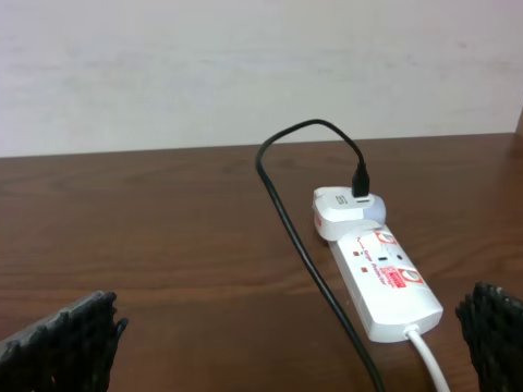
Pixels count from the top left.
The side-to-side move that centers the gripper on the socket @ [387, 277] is 9.2 cm right.
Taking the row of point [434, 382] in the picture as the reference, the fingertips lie above it.
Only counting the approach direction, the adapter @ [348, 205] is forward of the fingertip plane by 26.2 cm.
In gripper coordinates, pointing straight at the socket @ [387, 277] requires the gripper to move down.
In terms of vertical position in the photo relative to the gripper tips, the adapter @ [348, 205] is further up.
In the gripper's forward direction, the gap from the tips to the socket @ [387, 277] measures 17.9 cm.
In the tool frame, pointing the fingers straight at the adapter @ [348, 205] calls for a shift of 6.9 cm right and 9.3 cm down.
